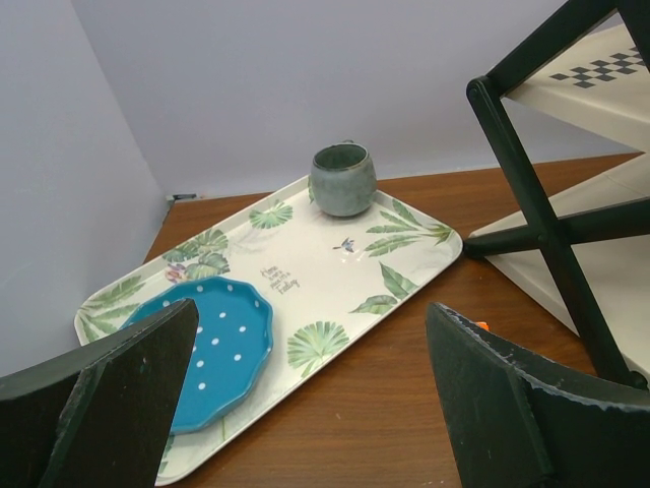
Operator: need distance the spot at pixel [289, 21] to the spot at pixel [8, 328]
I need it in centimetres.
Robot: 51.0
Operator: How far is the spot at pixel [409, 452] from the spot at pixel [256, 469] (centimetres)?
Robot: 13.7
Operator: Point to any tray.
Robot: [406, 229]
